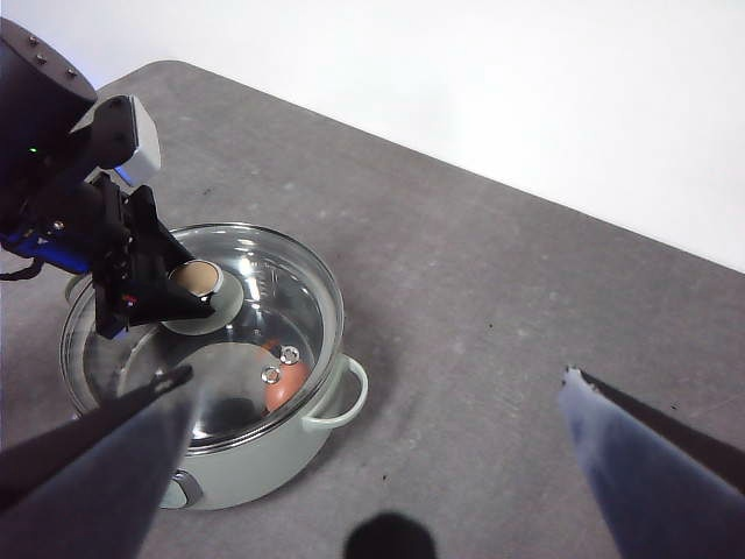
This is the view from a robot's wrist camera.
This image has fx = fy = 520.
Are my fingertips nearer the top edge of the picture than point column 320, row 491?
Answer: yes
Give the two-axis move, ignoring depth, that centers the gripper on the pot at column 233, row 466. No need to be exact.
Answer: left by 12 cm / down by 22 cm
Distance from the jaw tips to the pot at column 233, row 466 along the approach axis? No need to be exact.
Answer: 22 cm
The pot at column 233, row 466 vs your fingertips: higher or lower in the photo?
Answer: lower
